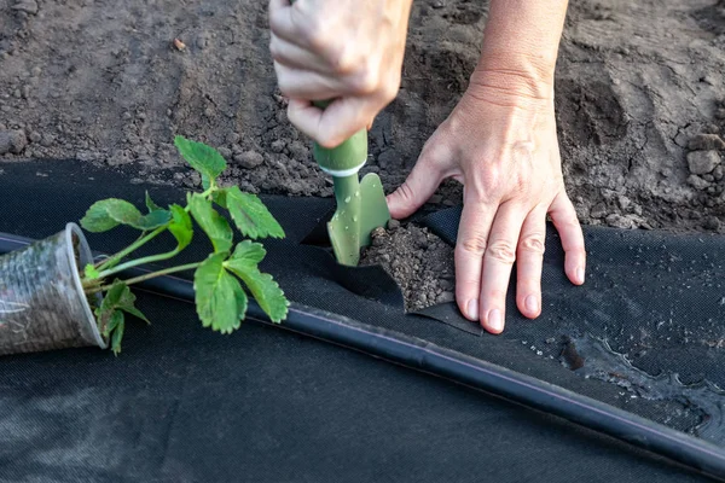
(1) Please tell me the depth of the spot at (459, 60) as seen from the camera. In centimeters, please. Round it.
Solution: Somewhere near 96 centimeters.
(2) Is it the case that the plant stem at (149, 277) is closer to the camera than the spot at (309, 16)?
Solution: no
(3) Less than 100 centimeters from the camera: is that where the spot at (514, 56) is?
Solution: yes
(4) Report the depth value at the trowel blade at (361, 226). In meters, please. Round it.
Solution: Maybe 0.81 meters.
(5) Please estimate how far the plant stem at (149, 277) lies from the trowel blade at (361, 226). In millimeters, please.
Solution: Close to 170 millimeters.
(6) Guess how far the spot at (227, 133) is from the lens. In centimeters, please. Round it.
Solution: Approximately 92 centimeters.
